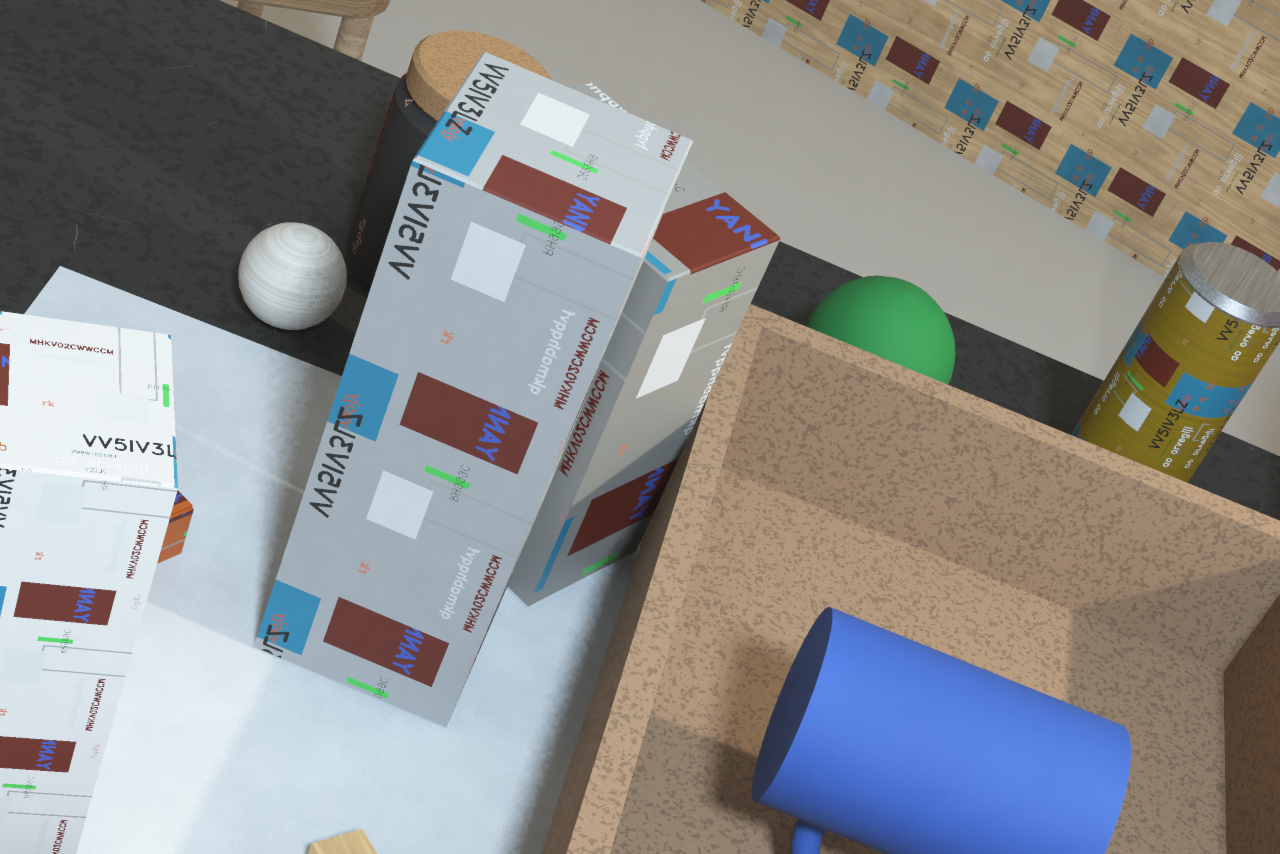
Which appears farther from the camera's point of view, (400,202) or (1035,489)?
(1035,489)

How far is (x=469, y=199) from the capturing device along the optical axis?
645 mm

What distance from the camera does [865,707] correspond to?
2.284ft

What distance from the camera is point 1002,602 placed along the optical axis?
3.011ft

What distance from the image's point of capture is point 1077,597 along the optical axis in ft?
3.034

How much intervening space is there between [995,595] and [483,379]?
1.047 ft

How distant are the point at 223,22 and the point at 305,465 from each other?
305 mm

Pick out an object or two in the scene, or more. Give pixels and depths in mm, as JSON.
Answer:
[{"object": "box", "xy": [466, 381], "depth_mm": 682}, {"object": "ball", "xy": [292, 276], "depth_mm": 872}]

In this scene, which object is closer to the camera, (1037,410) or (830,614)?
(830,614)

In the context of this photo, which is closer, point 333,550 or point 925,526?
point 333,550

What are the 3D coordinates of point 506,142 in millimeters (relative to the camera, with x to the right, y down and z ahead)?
(-40, -84, 664)

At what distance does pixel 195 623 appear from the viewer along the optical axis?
0.767 metres

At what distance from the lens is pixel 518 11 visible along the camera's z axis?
10.054 ft

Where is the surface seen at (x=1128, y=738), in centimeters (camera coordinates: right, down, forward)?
(15.7, 10.0, 71.9)

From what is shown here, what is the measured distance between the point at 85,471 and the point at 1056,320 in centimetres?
249.5

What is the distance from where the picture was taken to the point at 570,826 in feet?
2.193

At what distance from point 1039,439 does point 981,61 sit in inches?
90.25

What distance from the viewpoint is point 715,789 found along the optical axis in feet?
2.575
